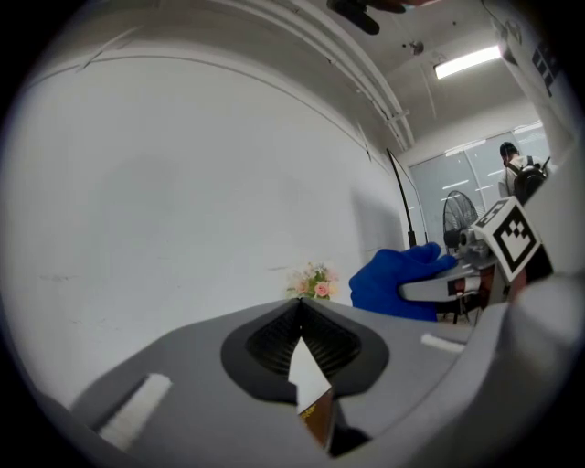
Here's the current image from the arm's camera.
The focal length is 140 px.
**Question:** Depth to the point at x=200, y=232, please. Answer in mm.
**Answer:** About 346 mm.

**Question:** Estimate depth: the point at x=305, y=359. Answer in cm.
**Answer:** Looks like 35.4 cm.

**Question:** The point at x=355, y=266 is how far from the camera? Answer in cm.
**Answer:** The depth is 74.5 cm.

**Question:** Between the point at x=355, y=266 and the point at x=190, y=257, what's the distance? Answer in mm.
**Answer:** roughly 774 mm

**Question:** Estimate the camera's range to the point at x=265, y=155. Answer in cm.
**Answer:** Close to 52.9 cm.

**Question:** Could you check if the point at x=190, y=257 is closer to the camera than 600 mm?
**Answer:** Yes

